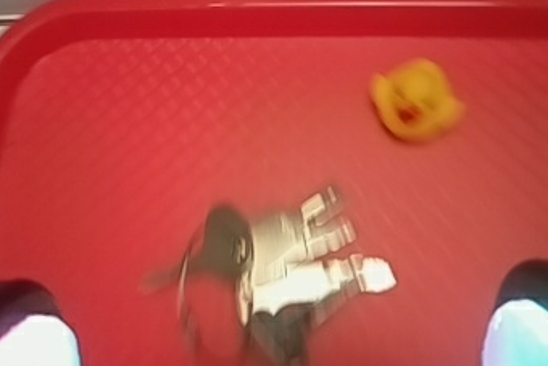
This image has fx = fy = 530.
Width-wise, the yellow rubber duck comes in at 31 mm.
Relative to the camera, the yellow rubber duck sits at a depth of 210 mm.
